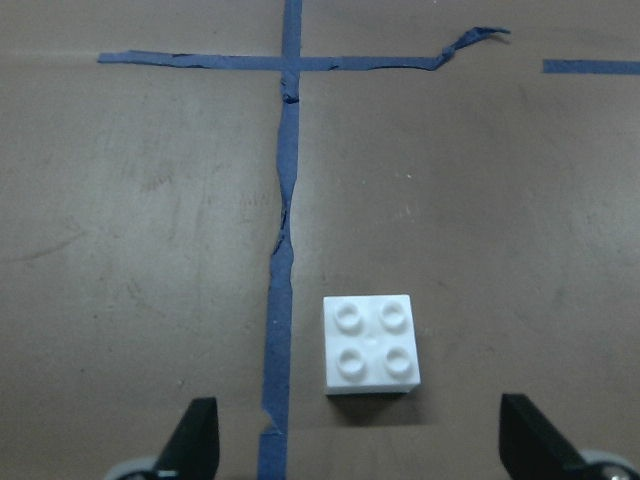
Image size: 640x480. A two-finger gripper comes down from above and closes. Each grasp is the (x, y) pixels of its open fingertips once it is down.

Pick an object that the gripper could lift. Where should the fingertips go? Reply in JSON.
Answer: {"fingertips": [[294, 351], [435, 349]]}

